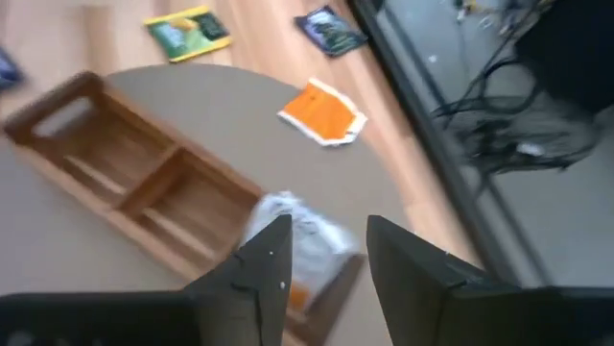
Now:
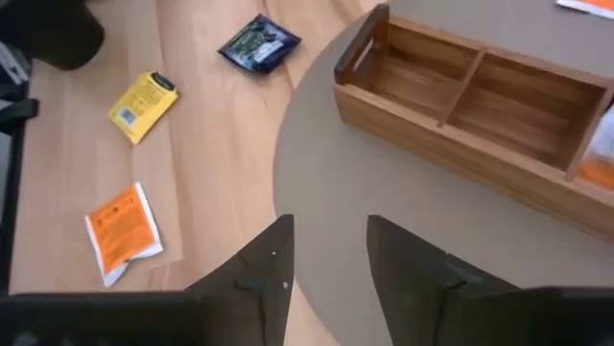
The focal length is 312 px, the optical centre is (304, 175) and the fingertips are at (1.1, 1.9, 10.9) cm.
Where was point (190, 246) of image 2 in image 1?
out of view
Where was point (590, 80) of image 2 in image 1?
[251, 188]
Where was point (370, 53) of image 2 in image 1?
[83, 116]
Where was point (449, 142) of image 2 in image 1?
[117, 228]
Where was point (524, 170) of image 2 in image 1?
[171, 266]
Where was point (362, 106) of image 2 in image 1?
[41, 172]
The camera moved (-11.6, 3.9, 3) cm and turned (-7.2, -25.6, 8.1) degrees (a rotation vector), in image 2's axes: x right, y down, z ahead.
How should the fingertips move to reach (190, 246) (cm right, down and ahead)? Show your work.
Match in image 1: out of view, so can't triangulate
Depth by eye: about 27.6 cm
Right of the camera = (x - centre x) * depth / focal length = (190 - 304) * 27.6 / 312 = -10.1 cm
Down from the camera = (y - centre y) * depth / focal length = (246 - 175) * 27.6 / 312 = 6.3 cm
From the fingertips = (right, down, depth) - fingertips = (-10.1, 6.3, 27.6) - (1.1, 1.9, 10.9) = (-11.2, 4.4, 16.7) cm
Between the fingers? no
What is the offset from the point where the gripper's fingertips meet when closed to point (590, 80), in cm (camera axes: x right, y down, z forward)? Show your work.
Match in image 1: (251, 188)
Lens distortion: small
Corrected for the turn = (251, 188) rotated by (7.2, 25.6, -8.1) degrees = (393, 145)
Parallax in x = 393 - 590 = -197 px
Pixels from centre = 393 - 304 = 89 px
Depth = (focal length * move right - pixels from centre * move ahead) / parallax = (312 * (-11.6) - 89 * 3) / (-197) = (-3619.2 - 267) / (-197) = -3886.2 / (-197) = 19.7 cm
Right of the camera: about 18.3 cm
Down from the camera: about -6.1 cm
From the fingertips = (right, down, depth) - fingertips = (18.3, -6.1, 19.7) - (1.1, 1.9, 10.9) = (17.2, -8.0, 8.8) cm
Between the fingers? no
